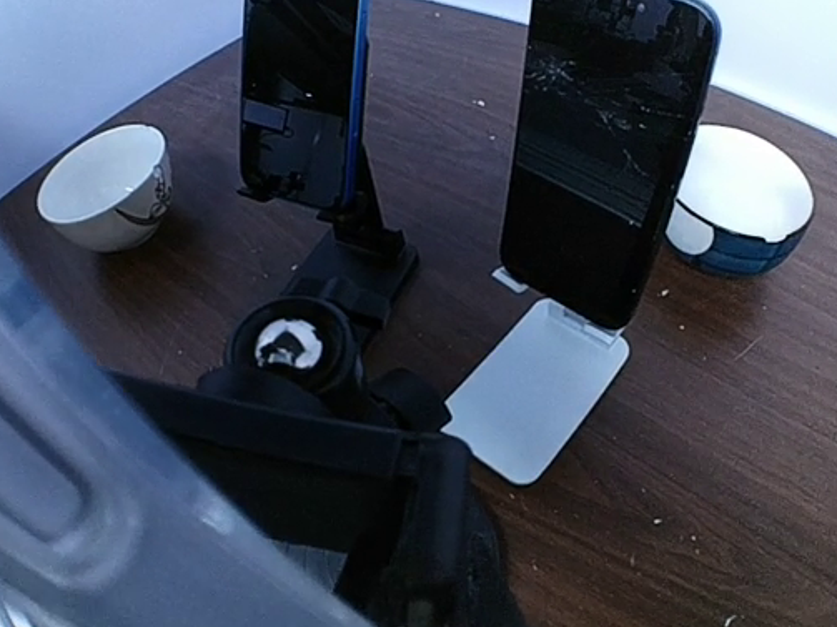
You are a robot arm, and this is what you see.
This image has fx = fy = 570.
In the image, the sideways direction away from the phone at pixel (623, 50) for the gripper is left.
the depth move for the white stand at pixel (520, 408) to reach the phone, relative to the camera, is closer
Looking at the image, the phone is positioned relative to the white stand at pixel (520, 408) in this vertical direction: up.
Compared with the white stand at pixel (520, 408), the jaws are further to the left in the image.
